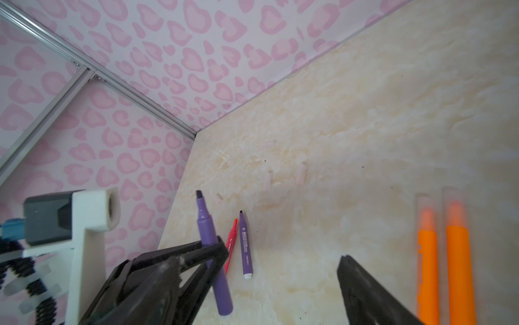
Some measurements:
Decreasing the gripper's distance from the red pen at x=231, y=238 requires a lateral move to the left.
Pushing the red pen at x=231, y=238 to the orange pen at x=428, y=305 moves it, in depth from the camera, closer
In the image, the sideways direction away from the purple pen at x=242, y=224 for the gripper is right.
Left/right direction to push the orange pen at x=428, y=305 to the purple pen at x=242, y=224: left.
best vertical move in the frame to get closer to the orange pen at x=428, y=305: down
